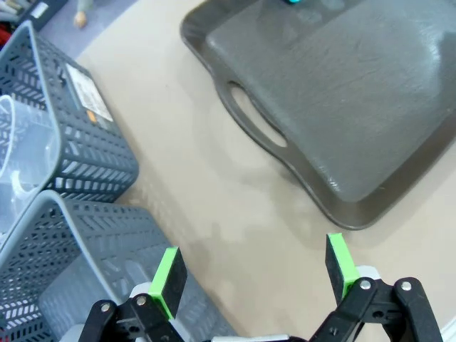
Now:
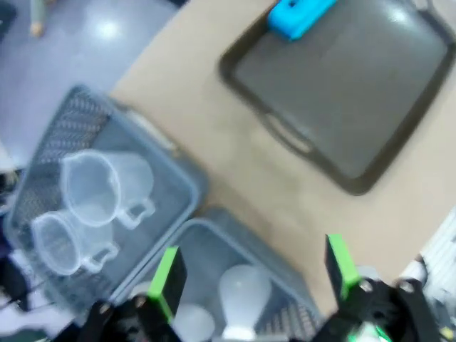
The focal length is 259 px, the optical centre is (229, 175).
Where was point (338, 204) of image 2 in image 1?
[319, 241]
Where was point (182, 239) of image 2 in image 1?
[96, 241]
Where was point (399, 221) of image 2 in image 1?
hidden
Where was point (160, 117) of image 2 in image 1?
[109, 86]
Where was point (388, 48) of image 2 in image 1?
[417, 31]
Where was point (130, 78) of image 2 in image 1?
[97, 44]
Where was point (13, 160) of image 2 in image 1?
hidden
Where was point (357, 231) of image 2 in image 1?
hidden
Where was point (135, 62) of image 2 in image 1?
[107, 28]
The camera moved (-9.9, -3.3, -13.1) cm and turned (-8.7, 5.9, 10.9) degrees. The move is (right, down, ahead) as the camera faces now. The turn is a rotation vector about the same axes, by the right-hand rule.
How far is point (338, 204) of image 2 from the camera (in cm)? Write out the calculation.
Same point in image 1: (319, 241)
Lens distortion: too large to triangulate
Estimated depth ~ 37.5 cm
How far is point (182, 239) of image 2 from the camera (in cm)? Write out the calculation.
Same point in image 1: (96, 241)
Lens distortion: too large to triangulate
Estimated depth ~ 40.4 cm
